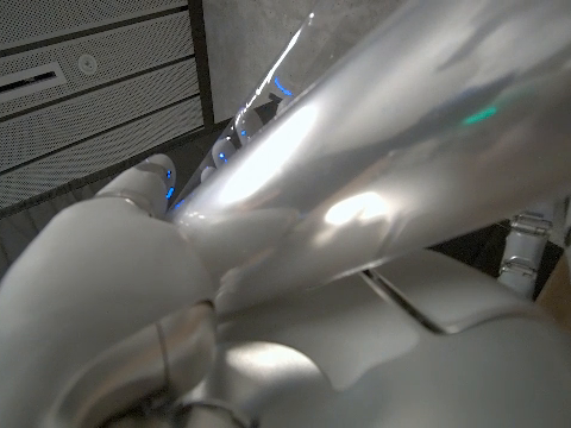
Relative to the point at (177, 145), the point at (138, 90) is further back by 0.460 m.
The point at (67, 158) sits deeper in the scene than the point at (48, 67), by 0.190 m.
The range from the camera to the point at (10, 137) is 0.992 m.
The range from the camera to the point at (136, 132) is 1.334 m.
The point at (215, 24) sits 1.264 m from the camera.
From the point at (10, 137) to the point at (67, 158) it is 0.223 m.
